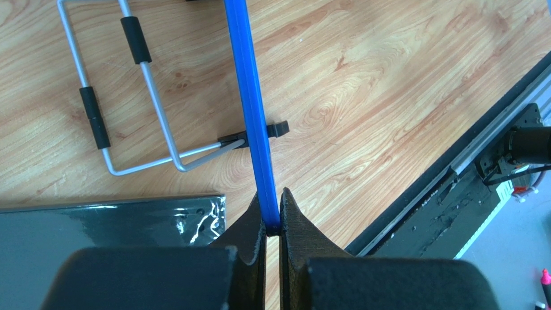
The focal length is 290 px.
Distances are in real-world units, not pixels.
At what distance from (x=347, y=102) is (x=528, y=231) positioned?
0.490 m

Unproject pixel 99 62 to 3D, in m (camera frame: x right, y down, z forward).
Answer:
(-0.153, -0.081, 0.252)

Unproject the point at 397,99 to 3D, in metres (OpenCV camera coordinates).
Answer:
(0.170, -0.076, 0.403)

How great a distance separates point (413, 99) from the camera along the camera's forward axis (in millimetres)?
416

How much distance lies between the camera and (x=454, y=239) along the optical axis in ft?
1.506

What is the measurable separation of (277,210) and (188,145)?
203mm

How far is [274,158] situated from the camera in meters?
0.326

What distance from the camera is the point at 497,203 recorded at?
0.507 meters

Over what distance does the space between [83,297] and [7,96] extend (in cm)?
28.0

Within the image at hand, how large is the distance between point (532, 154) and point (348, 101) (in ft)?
1.143

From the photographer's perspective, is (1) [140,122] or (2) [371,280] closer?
(2) [371,280]

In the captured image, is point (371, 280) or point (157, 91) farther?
point (157, 91)

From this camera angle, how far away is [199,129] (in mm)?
290

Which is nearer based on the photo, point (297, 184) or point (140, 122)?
point (140, 122)

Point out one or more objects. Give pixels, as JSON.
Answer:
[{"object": "wire stand", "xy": [120, 95]}]

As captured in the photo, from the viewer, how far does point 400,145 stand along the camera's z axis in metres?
0.408

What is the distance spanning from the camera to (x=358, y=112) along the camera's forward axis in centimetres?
37.4

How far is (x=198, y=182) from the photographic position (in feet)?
0.955
